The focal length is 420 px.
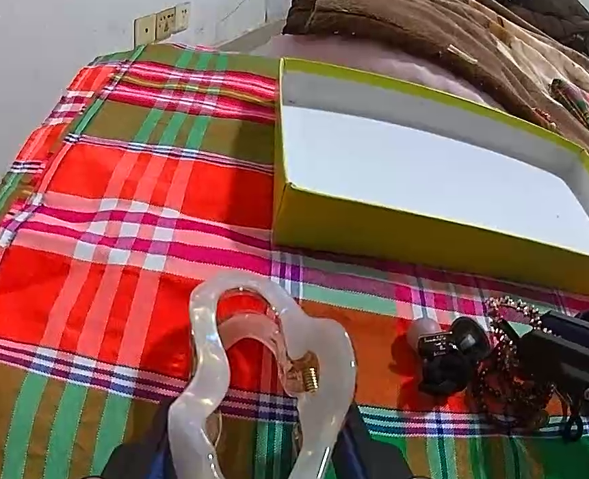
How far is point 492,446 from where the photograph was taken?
0.14 m

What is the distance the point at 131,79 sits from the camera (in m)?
0.27

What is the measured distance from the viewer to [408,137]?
29.3 centimetres

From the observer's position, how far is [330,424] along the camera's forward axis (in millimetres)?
97

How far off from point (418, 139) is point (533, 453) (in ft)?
0.72

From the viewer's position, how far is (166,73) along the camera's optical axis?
290 millimetres

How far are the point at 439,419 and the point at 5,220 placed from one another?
21.2 centimetres

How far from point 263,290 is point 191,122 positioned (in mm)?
155

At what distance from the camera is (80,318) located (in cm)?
14.1

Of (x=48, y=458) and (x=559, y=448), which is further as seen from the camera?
(x=559, y=448)

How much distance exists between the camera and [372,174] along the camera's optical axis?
247 mm

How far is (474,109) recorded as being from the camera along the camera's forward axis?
301 mm

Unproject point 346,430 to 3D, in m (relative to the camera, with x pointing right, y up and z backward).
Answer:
(0.014, -0.046, -0.095)

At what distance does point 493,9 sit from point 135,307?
1875 mm

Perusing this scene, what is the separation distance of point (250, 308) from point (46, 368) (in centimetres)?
7.7

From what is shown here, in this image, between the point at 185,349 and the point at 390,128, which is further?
the point at 390,128

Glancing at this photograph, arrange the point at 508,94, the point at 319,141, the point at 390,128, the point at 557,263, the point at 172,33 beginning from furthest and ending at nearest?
1. the point at 172,33
2. the point at 508,94
3. the point at 390,128
4. the point at 319,141
5. the point at 557,263

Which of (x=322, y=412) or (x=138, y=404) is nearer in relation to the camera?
(x=322, y=412)

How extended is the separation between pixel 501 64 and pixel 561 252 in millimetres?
479

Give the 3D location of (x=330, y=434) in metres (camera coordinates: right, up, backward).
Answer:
(0.009, -0.048, -0.096)

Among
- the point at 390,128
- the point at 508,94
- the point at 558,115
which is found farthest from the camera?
the point at 558,115

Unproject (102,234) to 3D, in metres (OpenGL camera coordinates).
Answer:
(-0.083, 0.004, -0.170)

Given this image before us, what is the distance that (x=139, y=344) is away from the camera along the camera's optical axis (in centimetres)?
14.0
